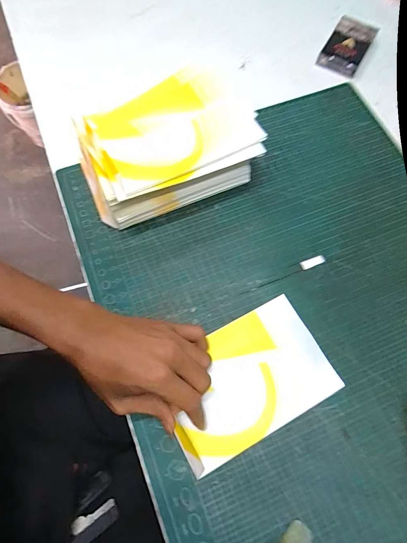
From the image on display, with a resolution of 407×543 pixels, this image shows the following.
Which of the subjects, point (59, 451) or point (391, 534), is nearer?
point (391, 534)

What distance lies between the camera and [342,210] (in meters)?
0.414

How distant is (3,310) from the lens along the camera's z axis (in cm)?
28.5

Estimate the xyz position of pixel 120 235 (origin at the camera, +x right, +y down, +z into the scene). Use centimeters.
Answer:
(-10.4, -4.4, 39.9)

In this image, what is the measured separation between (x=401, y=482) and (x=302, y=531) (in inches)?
4.34

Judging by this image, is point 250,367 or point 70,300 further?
point 250,367

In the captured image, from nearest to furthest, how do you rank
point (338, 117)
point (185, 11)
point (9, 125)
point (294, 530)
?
1. point (294, 530)
2. point (338, 117)
3. point (185, 11)
4. point (9, 125)

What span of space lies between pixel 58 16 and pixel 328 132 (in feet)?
1.569

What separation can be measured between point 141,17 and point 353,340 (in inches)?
22.72

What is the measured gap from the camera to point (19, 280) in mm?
310

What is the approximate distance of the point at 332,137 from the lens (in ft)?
1.491

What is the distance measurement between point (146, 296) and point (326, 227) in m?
0.239

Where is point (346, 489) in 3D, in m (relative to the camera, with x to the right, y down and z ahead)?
(0.139, 0.212, 0.305)

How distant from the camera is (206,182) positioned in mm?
397

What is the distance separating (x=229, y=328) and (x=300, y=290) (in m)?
0.097

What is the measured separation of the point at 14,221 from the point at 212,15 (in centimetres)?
101.7

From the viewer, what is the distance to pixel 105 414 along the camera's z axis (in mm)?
409

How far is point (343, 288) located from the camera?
0.380m

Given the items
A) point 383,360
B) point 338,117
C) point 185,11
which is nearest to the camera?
point 383,360

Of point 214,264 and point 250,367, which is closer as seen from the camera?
point 250,367

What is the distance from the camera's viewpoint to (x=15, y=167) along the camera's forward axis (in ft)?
4.259

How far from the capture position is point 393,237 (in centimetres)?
40.3

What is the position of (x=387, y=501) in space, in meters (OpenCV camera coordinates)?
(0.178, 0.223, 0.303)
